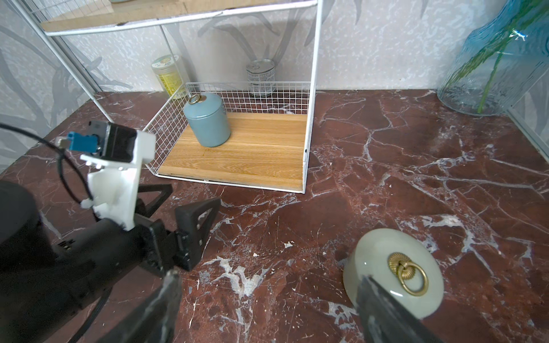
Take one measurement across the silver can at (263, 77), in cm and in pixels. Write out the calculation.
True size: about 6.7 cm
Edges: (248, 78), (274, 77)
Apparent size = sqrt((274 - 248)^2 + (78 - 77)^2) = 26 px
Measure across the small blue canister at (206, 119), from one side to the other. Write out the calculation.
True size: about 7.0 cm
Edges: (190, 125), (226, 113)
Apparent size = sqrt((226 - 190)^2 + (125 - 113)^2) = 38 px
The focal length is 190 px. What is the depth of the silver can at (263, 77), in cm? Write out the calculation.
Distance from the camera = focal length * true size / apparent size = 190 * 6.7 / 26 = 49.0 cm
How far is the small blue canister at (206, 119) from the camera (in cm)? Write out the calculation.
Distance from the camera = focal length * true size / apparent size = 190 * 7.0 / 38 = 35.0 cm
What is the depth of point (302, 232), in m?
0.297
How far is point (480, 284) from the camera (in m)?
0.233
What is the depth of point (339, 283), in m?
0.251
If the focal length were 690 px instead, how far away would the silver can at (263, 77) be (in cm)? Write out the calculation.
Distance from the camera = focal length * true size / apparent size = 690 * 6.7 / 26 = 177.8 cm
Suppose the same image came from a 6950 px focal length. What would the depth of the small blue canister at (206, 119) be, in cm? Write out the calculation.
Distance from the camera = focal length * true size / apparent size = 6950 * 7.0 / 38 = 1280.3 cm
